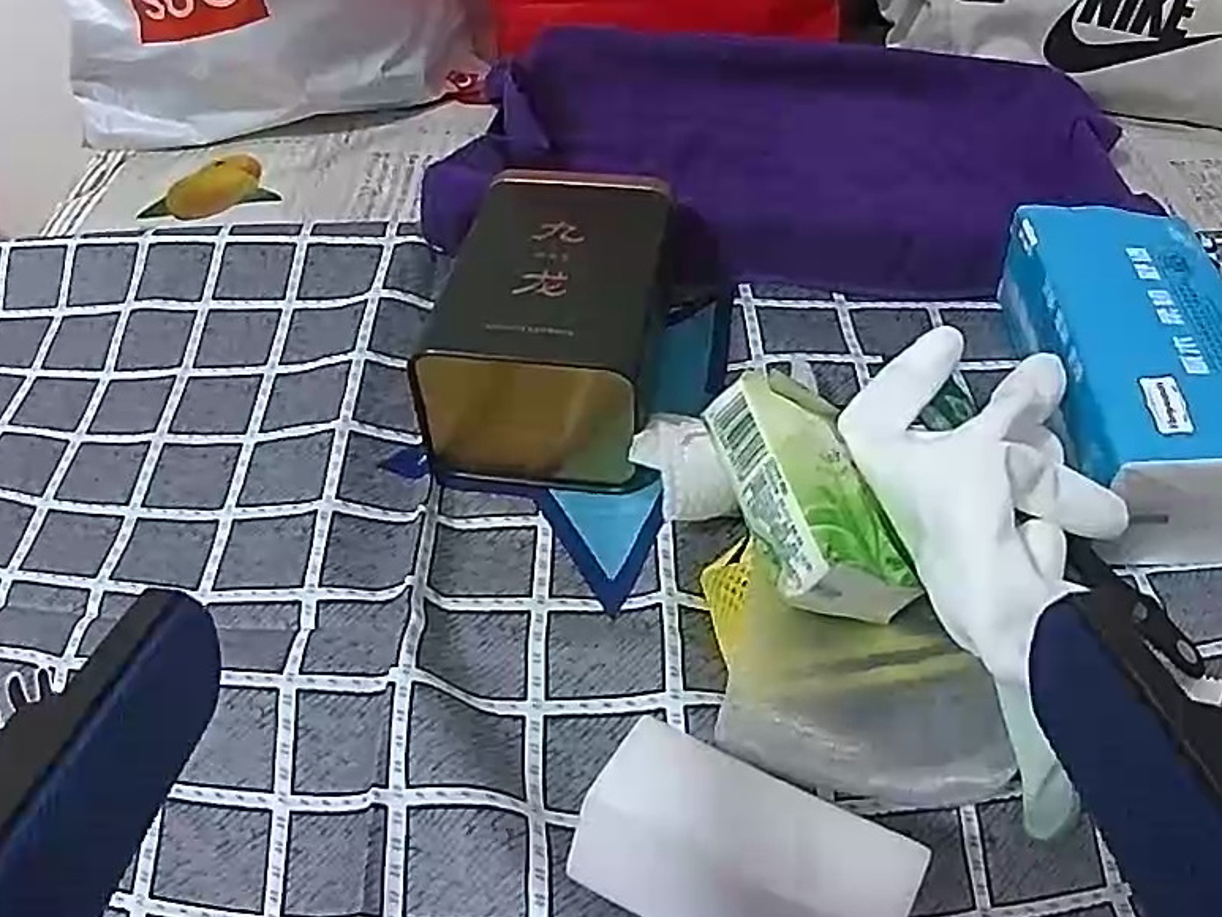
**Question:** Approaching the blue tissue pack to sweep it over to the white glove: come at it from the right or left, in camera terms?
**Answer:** Right.

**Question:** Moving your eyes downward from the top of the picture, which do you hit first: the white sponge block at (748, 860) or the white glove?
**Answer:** The white glove.

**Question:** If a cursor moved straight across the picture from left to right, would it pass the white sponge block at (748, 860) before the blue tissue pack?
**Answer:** Yes.

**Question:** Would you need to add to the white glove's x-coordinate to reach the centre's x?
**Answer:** No.

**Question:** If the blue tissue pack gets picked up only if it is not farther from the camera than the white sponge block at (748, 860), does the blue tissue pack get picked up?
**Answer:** No.

